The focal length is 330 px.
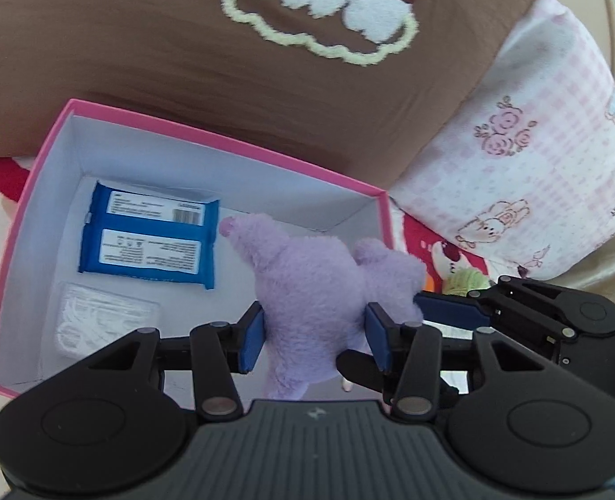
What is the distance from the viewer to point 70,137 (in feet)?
0.66

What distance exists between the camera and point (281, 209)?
0.33m

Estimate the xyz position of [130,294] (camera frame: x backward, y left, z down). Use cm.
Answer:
(-25.9, 15.5, 4.0)

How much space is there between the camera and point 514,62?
0.911ft

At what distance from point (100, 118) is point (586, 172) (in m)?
0.62

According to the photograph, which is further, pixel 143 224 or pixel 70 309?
pixel 143 224

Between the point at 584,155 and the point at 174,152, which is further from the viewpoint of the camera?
the point at 584,155

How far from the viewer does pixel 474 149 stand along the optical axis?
0.36 m

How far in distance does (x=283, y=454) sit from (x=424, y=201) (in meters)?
0.43

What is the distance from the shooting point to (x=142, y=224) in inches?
10.44

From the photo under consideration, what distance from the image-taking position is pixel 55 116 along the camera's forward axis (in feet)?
0.65

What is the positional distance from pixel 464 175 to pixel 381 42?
9.07 inches

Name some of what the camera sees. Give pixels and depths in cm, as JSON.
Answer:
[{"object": "open pink box", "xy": [223, 142], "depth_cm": 23.6}, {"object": "blue wipes packet", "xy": [151, 233], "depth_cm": 26.8}, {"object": "purple plush toy", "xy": [312, 287], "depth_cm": 14.2}, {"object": "pink checked pillow", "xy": [534, 171], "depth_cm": 37.9}]

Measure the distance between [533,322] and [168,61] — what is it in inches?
11.41

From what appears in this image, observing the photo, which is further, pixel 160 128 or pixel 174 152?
pixel 174 152

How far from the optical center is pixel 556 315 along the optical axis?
0.14 meters

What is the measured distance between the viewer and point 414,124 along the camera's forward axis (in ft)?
0.97

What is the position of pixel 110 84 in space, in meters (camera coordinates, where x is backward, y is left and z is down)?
(-0.197, 0.151, -0.123)
